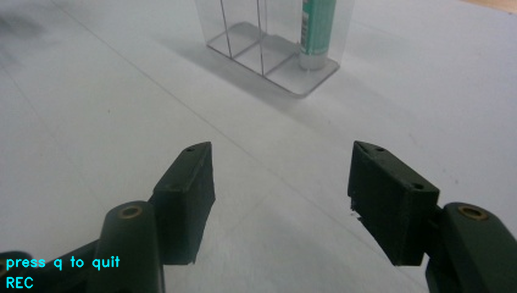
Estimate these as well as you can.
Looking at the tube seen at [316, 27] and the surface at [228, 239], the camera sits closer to the surface at [228, 239].
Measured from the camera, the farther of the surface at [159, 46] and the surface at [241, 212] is the surface at [159, 46].
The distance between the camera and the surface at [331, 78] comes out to 227 mm.
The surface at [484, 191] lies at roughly 160 mm from the camera.
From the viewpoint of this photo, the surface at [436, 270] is 66 mm away.
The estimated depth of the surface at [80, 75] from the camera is 258 mm.
